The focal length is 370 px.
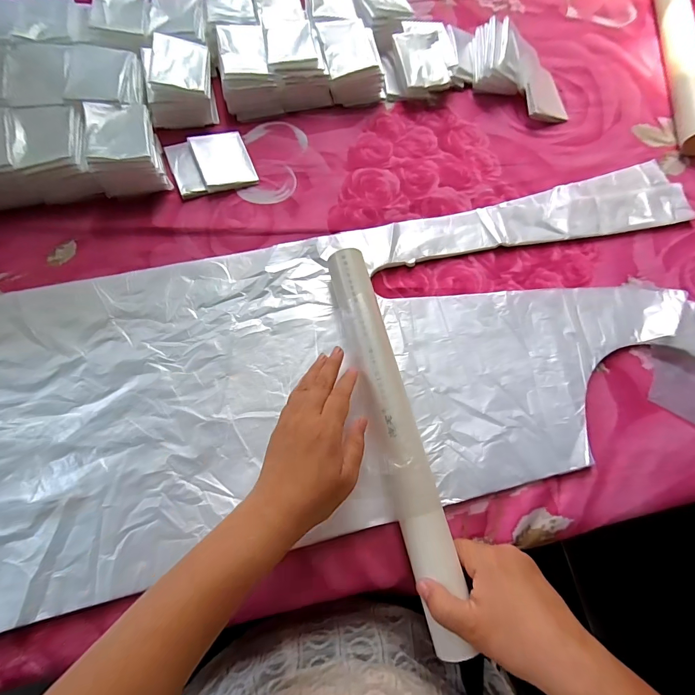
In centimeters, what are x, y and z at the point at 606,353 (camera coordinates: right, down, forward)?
(27.3, 0.6, 39.0)

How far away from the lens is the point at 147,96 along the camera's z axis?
446 millimetres

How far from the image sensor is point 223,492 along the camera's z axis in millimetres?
336

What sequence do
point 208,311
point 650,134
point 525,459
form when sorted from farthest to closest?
point 650,134
point 208,311
point 525,459

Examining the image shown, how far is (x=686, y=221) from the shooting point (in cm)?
45.5

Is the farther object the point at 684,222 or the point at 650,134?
the point at 650,134

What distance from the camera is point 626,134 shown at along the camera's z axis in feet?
1.656

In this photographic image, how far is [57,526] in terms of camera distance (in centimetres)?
31.7

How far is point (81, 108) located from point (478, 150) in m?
0.470

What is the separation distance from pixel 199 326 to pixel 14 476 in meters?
0.201

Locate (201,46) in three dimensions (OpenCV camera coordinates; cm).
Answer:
(-18.2, -37.6, 46.3)

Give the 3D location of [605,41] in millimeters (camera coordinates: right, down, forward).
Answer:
(396, -469, 567)

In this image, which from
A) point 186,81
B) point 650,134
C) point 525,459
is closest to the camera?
point 525,459

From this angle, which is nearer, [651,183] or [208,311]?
[208,311]

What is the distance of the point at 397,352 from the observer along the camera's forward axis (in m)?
0.384

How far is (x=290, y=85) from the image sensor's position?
1.548 ft

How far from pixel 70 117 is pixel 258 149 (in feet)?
0.659

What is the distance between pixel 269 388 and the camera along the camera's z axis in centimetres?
37.1

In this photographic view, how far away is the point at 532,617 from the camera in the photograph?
0.835ft

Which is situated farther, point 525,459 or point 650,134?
point 650,134

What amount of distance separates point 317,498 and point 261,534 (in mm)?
46

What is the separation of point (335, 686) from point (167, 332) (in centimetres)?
34.4

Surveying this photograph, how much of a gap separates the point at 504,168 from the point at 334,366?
0.359 meters
